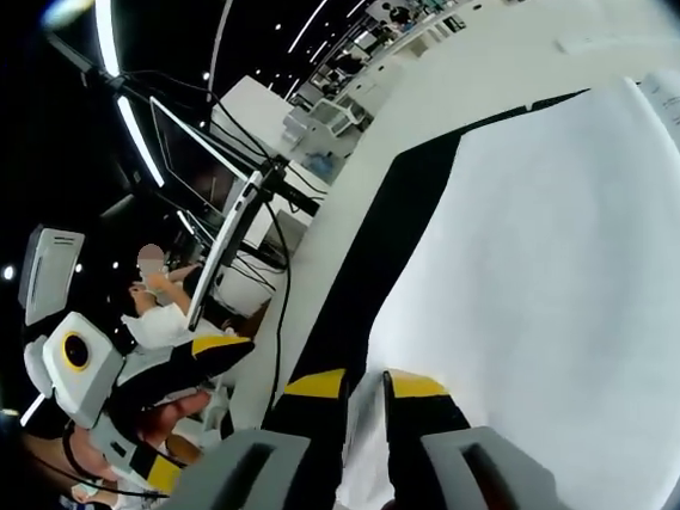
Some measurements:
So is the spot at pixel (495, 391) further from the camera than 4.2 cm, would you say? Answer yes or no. yes
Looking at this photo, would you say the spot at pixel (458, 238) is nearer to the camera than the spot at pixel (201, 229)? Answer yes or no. yes
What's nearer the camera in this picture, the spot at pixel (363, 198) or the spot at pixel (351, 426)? The spot at pixel (351, 426), it seems.
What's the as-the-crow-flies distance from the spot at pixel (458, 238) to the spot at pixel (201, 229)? Around 130.6 cm.
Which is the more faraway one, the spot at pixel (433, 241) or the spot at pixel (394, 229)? My answer is the spot at pixel (394, 229).
